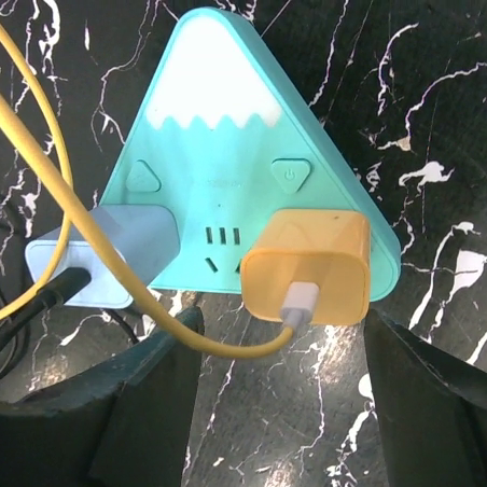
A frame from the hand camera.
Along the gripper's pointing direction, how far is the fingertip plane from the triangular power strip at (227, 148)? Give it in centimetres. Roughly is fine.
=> 6 centimetres.
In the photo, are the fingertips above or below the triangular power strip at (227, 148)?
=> Below.
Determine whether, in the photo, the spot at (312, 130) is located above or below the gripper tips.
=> Above.
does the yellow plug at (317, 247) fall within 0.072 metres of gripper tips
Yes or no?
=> Yes.
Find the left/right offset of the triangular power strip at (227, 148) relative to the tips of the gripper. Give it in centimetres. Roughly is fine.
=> 2 centimetres left.
